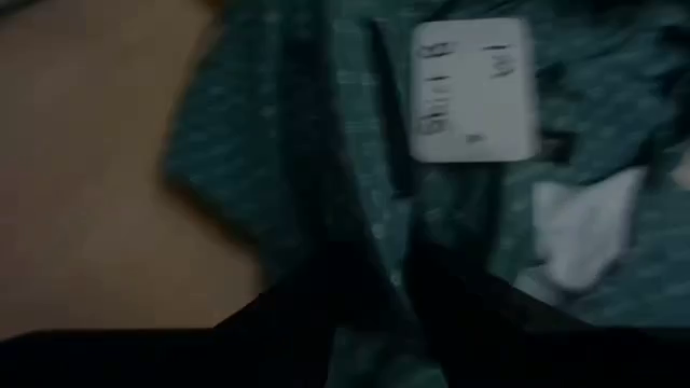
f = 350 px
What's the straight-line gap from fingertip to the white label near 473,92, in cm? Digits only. 5.9
